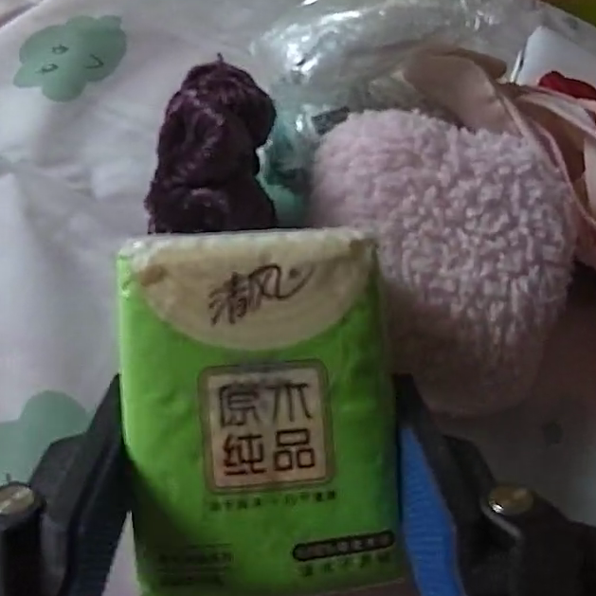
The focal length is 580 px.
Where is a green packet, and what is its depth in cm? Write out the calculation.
Location: (253, 350)
Edge pixels: (123, 424), (393, 408)
Size in the image = √((393 − 123)² + (424 − 408)²) = 270 px
True size ≈ 4.7 cm
Depth = focal length × true size / size in the image = 580 × 4.7 / 270 = 10.1 cm
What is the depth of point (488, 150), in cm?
13.4
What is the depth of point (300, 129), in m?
0.151
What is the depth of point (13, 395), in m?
0.126
